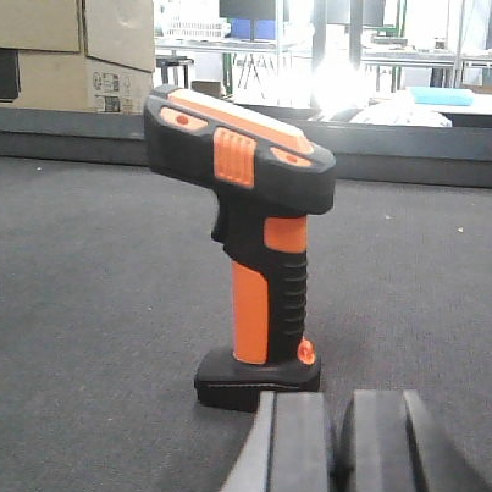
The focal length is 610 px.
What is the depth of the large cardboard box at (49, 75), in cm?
91.5
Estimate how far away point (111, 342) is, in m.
0.438
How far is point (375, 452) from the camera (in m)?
0.097
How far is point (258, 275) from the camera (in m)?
0.339
